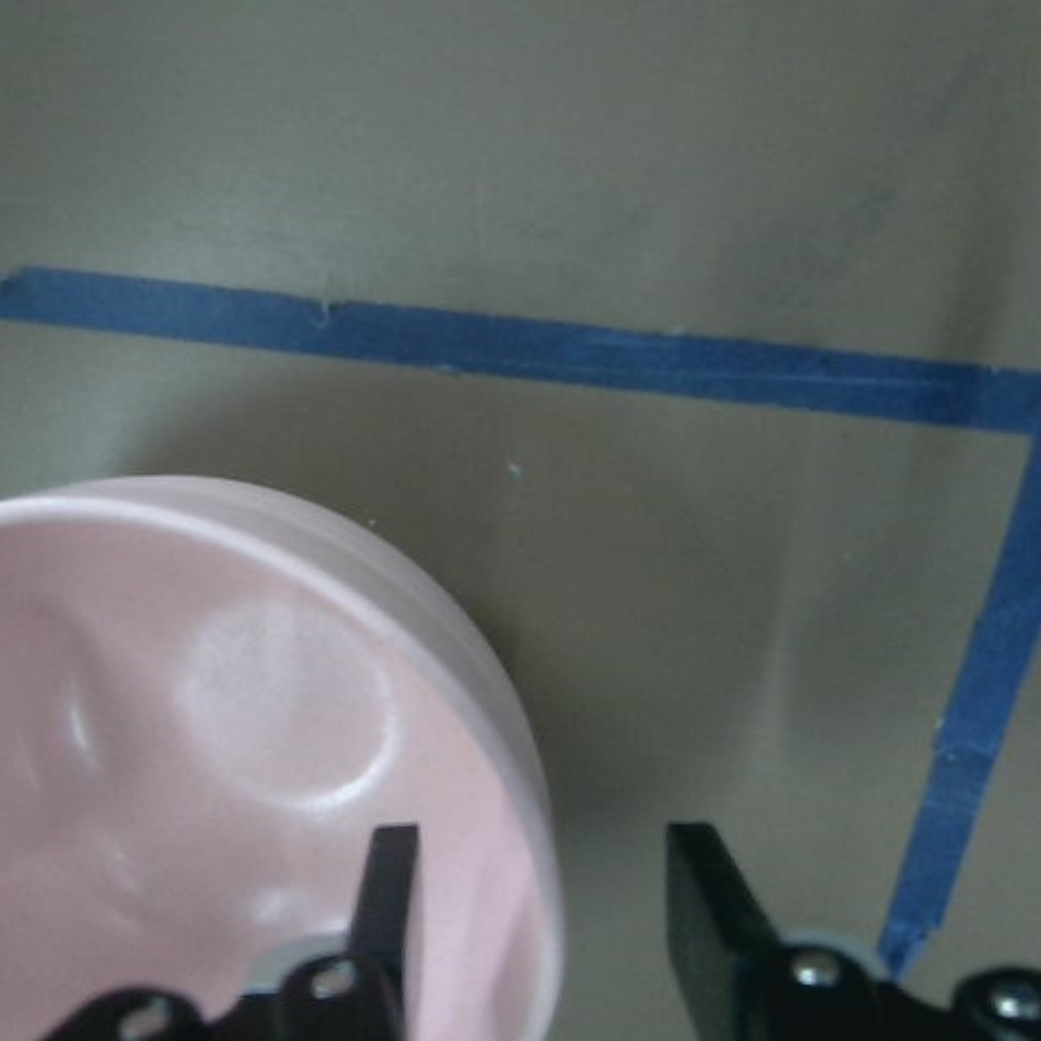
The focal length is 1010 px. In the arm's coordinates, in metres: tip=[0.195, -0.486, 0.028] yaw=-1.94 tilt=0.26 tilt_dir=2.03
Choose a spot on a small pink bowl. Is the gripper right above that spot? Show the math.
Small pink bowl: pixel (105, 727)
Where the gripper would land: (543, 886)
Offset right in the image ~ -0.092 m
Offset up in the image ~ 0.005 m
Image right, in the arm's axes = (cos(yaw), sin(yaw)) = (cos(-1.94), sin(-1.94)) = (-0.361, -0.933)
Image up, in the arm's axes = (-sin(yaw), cos(yaw)) = (0.933, -0.361)
Move = offset right * image right + offset up * image up = -0.092 * (-0.361, -0.933) + 0.005 * (0.933, -0.361) = (0.038, 0.084) m
New position = tip + move = (0.195, -0.486) + (0.038, 0.084) = (0.233, -0.402) m
Length of the move = sqrt(0.038**2 + 0.084**2) = 0.092 m
Lined up (within 0.02 m)? 0.092 >= 0.02, so no
